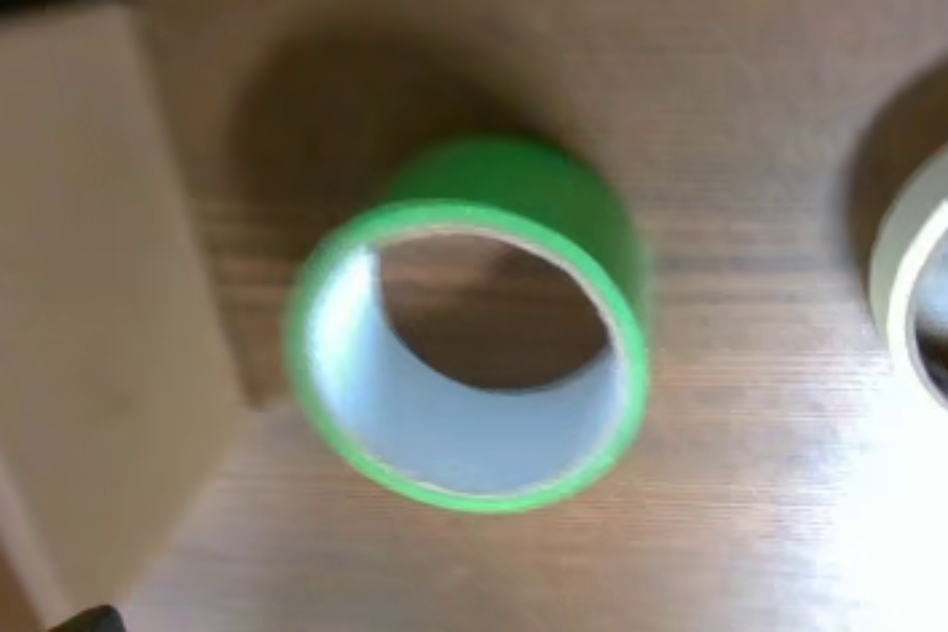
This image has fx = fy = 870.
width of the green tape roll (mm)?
87
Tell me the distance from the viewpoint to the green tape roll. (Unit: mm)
249
